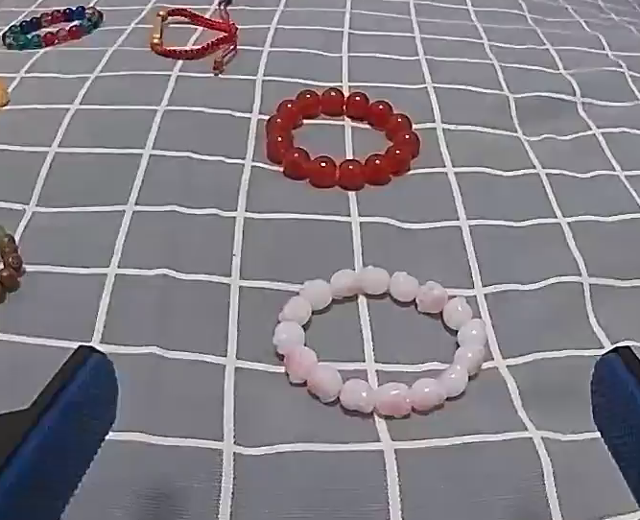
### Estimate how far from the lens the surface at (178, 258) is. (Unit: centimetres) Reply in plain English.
The surface at (178, 258) has a depth from the camera of 23.4 centimetres.

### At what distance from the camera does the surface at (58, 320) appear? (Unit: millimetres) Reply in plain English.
The surface at (58, 320) has a depth from the camera of 206 millimetres.

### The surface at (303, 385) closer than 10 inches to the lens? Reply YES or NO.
YES

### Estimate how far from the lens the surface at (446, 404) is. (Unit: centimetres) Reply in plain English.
The depth of the surface at (446, 404) is 19.5 centimetres.

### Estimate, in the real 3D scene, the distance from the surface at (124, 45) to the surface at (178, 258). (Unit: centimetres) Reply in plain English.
The distance of the surface at (124, 45) from the surface at (178, 258) is about 19.6 centimetres.

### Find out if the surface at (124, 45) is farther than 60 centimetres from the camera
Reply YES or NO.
NO

